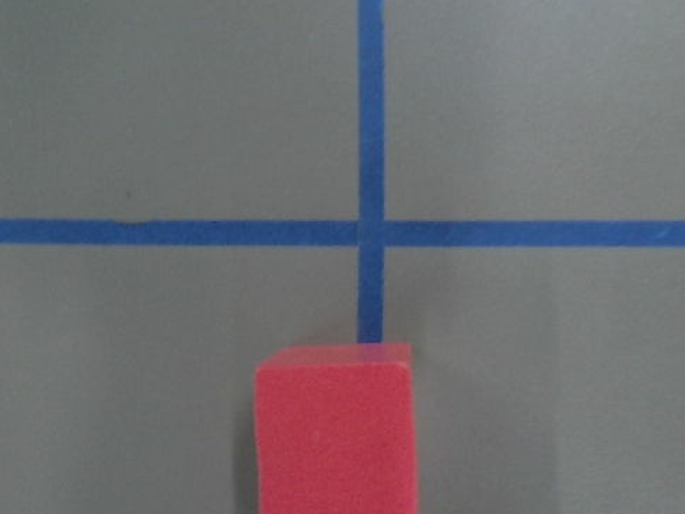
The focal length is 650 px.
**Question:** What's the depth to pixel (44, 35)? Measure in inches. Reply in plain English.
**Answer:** The distance between the lens and pixel (44, 35) is 10.4in.

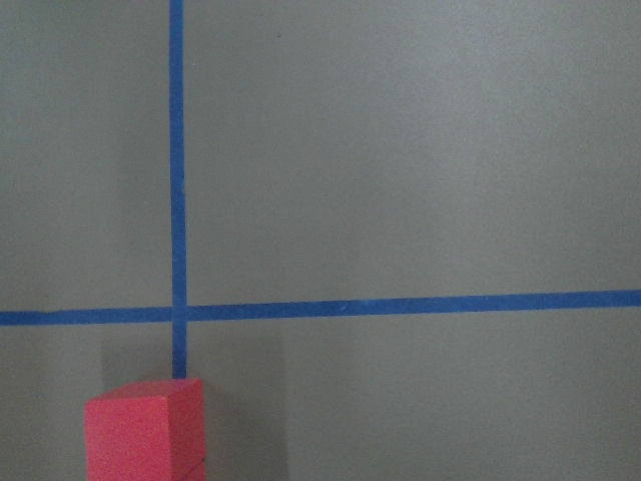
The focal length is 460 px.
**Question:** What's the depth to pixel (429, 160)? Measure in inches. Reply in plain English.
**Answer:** The distance between the lens and pixel (429, 160) is 11.8in.

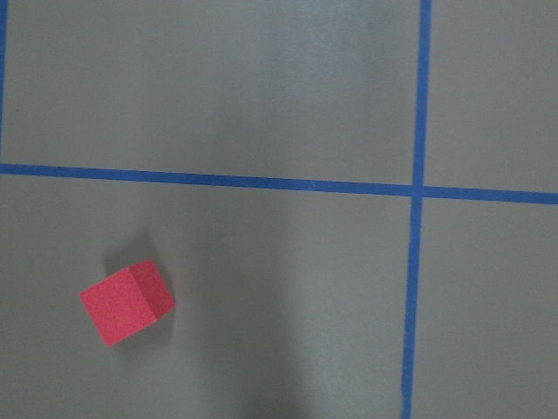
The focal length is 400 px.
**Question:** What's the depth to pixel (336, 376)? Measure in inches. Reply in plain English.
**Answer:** The distance between the lens and pixel (336, 376) is 14.5in.

